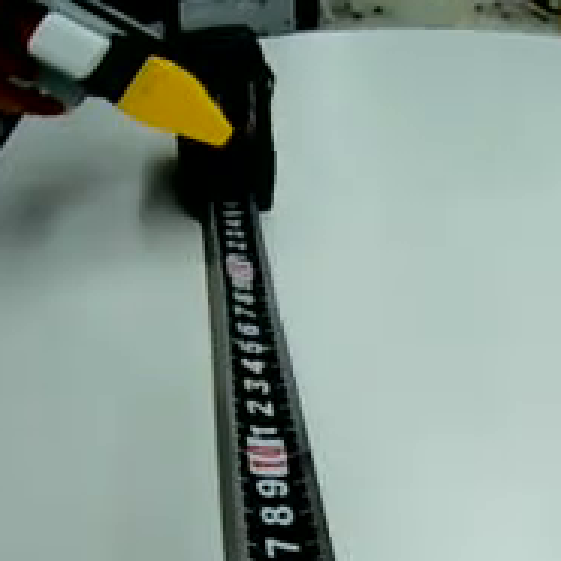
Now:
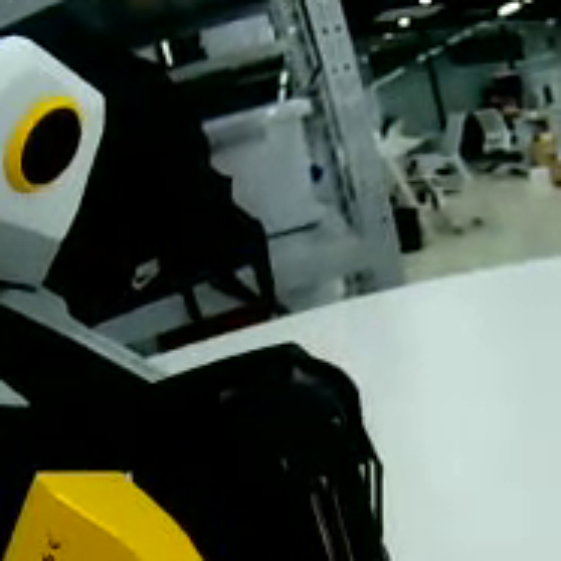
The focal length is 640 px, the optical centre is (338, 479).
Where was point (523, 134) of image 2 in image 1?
out of view
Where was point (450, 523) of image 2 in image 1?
[303, 138]
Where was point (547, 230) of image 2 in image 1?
[448, 28]
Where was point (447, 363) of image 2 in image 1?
[316, 76]
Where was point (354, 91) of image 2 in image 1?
out of view
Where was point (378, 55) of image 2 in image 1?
out of view
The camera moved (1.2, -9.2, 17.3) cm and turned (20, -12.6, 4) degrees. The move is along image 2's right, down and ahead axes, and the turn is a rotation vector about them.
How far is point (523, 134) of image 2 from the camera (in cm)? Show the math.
In image 1: out of view, so can't triangulate
Depth by eye ~ 491.0 cm
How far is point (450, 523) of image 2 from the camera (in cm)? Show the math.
In image 1: (303, 138)
Lens distortion: too large to triangulate
Depth by eye ~ 22.4 cm
